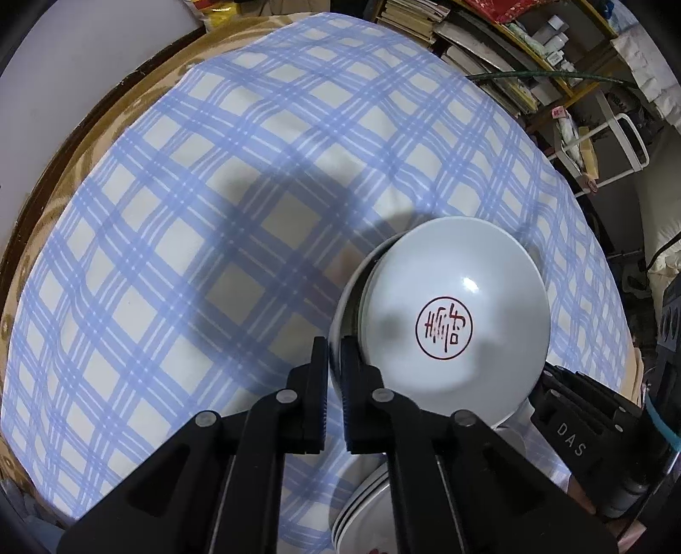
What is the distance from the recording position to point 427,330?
15.3cm

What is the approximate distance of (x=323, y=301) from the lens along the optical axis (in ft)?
0.529

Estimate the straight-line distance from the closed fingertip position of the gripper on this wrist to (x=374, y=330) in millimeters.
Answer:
23

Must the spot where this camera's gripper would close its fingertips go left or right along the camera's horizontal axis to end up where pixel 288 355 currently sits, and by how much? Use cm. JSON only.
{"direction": "left", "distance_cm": 2.9}

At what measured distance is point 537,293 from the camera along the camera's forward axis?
0.419ft

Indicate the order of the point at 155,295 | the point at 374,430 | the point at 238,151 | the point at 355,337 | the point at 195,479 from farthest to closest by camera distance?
the point at 238,151, the point at 155,295, the point at 355,337, the point at 374,430, the point at 195,479

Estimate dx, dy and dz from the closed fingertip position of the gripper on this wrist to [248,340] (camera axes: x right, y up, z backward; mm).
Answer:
(-54, -4, -21)

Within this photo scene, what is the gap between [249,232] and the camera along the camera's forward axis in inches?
6.26

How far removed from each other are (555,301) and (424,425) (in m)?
0.268

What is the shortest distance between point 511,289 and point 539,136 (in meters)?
1.118

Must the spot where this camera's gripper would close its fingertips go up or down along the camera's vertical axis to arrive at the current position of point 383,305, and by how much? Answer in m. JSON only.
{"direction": "up", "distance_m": 0.020}

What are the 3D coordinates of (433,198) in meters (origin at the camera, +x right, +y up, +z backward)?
(0.076, 0.063, -0.192)

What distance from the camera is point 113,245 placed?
0.139 meters

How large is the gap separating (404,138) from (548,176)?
0.777 ft

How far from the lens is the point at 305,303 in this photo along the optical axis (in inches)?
6.27

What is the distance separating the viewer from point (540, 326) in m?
0.126

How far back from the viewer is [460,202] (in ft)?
0.656

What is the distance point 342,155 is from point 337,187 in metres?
0.028

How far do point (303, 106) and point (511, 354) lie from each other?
235 millimetres

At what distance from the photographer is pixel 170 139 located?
0.161m

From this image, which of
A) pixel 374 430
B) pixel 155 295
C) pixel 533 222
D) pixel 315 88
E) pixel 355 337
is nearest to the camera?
pixel 374 430

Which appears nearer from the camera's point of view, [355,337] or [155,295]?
[355,337]

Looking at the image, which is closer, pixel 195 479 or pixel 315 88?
pixel 195 479

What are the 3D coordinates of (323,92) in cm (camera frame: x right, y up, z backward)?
(-1.2, 15.9, -18.5)

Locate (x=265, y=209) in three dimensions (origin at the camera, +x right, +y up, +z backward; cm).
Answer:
(-4.6, 4.4, -16.2)

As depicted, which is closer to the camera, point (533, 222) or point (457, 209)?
point (457, 209)

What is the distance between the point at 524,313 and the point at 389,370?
9.4 centimetres
